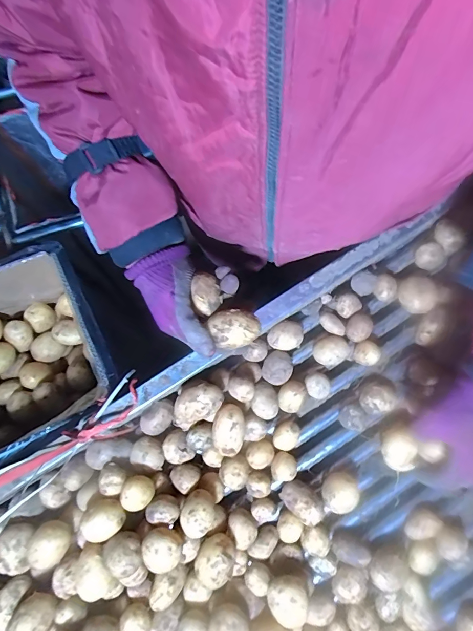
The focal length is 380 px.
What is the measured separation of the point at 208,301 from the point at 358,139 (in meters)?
0.229

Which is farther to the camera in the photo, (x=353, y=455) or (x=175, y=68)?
(x=353, y=455)

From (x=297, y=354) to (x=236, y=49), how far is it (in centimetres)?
40.5

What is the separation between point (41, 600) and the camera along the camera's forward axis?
1.398ft

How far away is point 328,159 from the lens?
0.783 feet

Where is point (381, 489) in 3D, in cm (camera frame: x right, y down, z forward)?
(19.2, 23.1, 50.0)

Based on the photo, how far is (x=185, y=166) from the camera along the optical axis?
0.276 m

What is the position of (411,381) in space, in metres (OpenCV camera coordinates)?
(0.239, 0.090, 0.515)

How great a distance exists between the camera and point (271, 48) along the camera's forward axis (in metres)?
0.177

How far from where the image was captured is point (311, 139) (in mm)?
224

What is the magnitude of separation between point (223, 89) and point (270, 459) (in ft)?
1.379

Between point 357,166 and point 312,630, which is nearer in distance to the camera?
point 357,166

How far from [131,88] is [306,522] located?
0.476m

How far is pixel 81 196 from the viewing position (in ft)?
1.209

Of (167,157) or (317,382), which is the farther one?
(317,382)

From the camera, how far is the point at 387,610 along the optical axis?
0.451 metres

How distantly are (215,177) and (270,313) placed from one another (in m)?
0.241

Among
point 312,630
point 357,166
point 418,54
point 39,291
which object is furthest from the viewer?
point 39,291

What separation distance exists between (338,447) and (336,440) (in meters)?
0.011

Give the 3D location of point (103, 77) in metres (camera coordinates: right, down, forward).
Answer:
(-0.086, -0.154, 0.245)

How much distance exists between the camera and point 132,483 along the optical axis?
44.2 centimetres

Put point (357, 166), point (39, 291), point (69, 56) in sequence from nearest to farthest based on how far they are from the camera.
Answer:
point (357, 166) < point (69, 56) < point (39, 291)

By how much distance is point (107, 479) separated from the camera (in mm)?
446
